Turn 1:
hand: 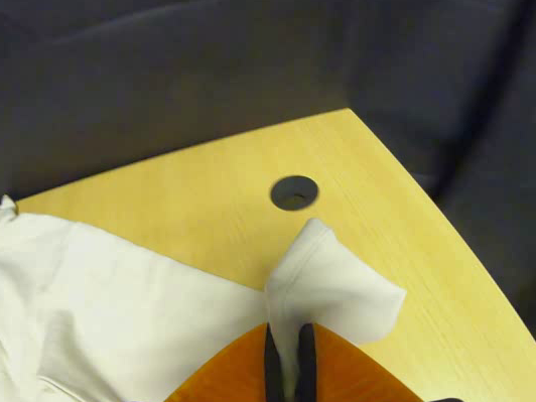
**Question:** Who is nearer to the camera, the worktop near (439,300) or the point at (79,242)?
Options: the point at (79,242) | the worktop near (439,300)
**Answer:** the worktop near (439,300)

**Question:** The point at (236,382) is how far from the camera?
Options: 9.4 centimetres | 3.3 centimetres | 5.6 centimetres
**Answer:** 9.4 centimetres

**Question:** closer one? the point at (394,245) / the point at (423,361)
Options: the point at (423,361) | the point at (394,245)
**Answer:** the point at (423,361)

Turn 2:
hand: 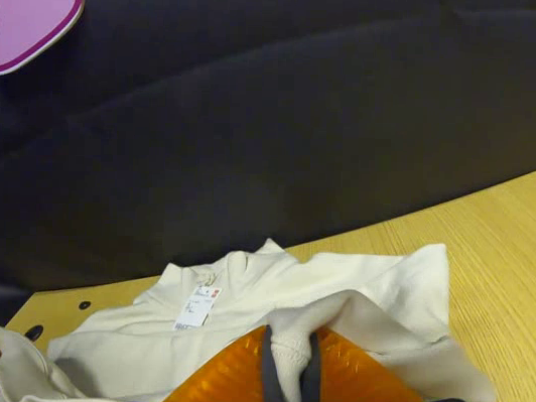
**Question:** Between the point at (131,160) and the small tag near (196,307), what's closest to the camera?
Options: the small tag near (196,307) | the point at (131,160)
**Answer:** the point at (131,160)

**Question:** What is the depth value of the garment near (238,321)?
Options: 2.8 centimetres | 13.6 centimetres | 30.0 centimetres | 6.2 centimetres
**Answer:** 30.0 centimetres

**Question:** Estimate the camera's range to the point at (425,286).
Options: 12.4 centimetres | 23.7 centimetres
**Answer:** 23.7 centimetres

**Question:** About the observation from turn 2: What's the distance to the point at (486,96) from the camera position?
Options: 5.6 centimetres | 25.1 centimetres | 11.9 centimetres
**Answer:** 25.1 centimetres

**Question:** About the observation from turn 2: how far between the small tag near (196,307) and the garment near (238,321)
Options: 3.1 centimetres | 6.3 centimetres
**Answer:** 6.3 centimetres

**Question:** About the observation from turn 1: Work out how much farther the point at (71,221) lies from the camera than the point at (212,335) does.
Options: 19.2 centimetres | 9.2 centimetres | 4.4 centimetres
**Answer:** 9.2 centimetres

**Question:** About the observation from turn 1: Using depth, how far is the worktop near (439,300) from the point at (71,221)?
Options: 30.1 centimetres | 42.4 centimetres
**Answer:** 42.4 centimetres

